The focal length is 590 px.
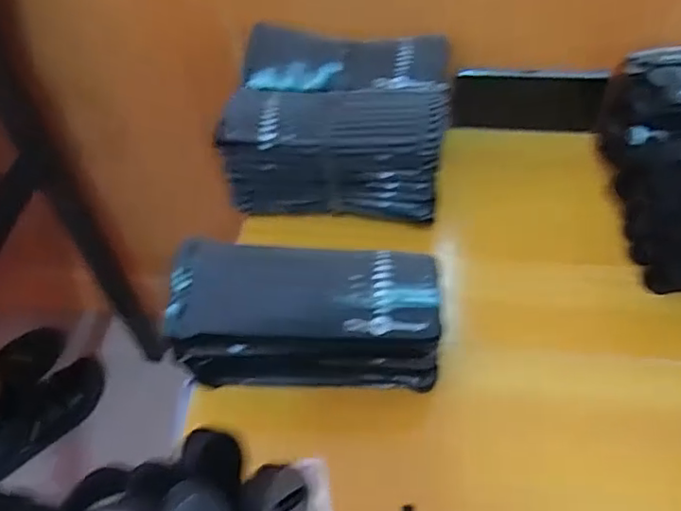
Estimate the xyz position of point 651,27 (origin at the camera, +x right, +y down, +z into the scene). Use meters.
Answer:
(0.563, -0.412, 1.067)

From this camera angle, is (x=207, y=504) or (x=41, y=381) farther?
(x=41, y=381)

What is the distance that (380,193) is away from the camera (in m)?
0.565

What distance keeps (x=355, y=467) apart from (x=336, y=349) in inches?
5.75

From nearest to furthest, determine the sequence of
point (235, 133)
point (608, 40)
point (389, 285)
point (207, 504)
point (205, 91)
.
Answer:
point (207, 504), point (389, 285), point (235, 133), point (205, 91), point (608, 40)

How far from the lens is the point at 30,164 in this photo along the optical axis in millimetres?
707

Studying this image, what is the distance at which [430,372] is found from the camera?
18.53 inches

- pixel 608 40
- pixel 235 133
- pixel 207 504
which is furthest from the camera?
pixel 608 40

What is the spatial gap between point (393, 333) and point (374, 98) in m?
0.225

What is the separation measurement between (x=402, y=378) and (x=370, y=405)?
0.285 feet

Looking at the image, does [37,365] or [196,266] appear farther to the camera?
[37,365]

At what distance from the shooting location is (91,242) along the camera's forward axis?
820 mm

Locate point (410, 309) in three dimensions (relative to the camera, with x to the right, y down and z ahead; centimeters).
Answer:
(5.2, 4.0, 43.3)

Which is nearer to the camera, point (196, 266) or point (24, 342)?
point (196, 266)

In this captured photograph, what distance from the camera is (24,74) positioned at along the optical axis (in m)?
0.666

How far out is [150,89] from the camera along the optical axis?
721mm

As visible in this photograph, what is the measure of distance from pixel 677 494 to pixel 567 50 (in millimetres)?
872

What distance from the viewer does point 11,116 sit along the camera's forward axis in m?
0.674

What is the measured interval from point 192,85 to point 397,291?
1.452 feet

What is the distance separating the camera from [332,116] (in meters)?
0.537

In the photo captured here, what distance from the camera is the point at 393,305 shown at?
432mm

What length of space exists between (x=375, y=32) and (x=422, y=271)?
763mm

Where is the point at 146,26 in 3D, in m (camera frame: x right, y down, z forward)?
(-0.225, -0.264, 0.680)
